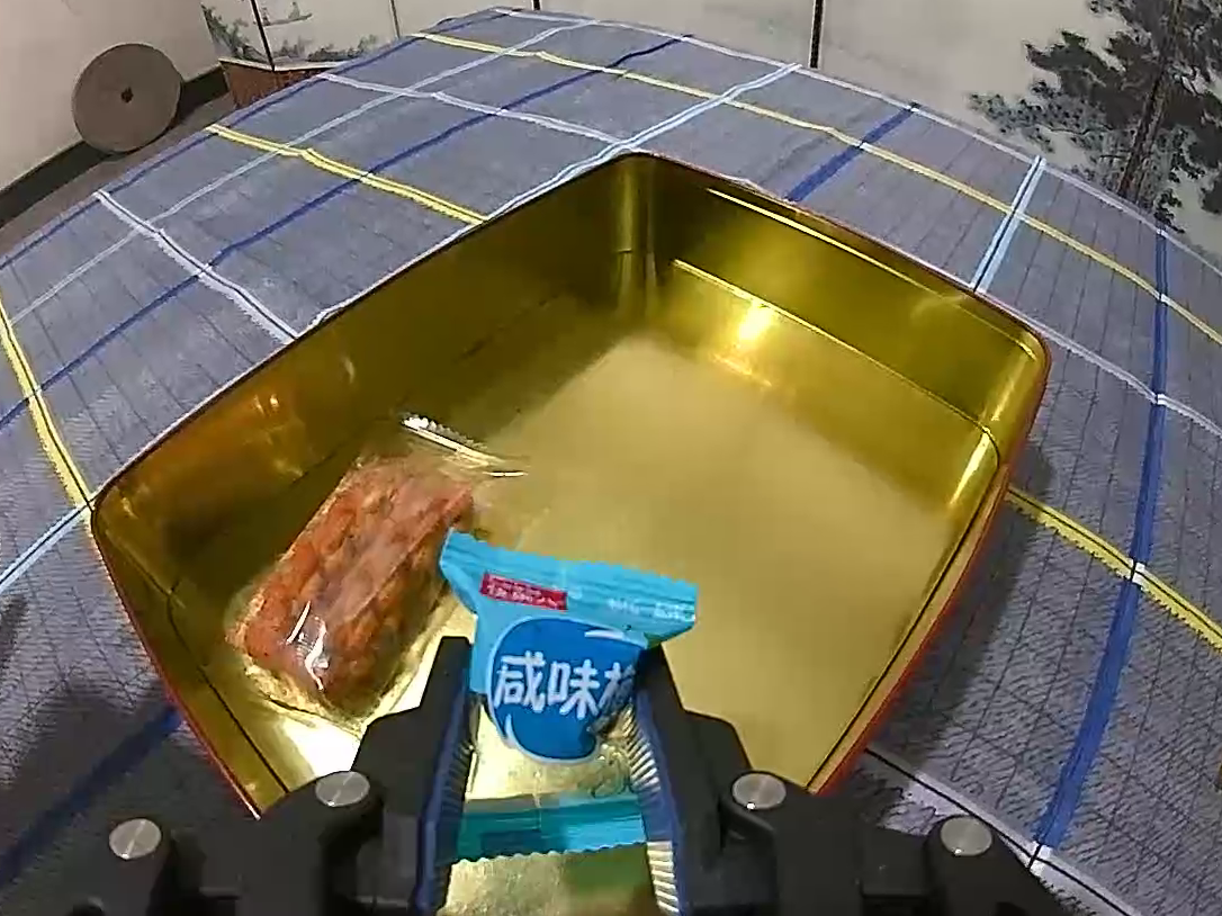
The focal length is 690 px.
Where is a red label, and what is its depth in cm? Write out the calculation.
Pixel: (518, 592)
Opposite edges: (481, 583), (566, 603)
Size in pixels = √((566 − 481)² + (603 − 583)²) = 87 px
Real size ≈ 1.4 cm
Depth = focal length × real size / size in pixels = 690 × 1.4 / 87 = 11.1 cm
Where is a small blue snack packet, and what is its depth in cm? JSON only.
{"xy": [562, 638], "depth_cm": 10.5}
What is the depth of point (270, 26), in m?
1.508
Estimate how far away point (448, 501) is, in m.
0.188
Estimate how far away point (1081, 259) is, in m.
0.283
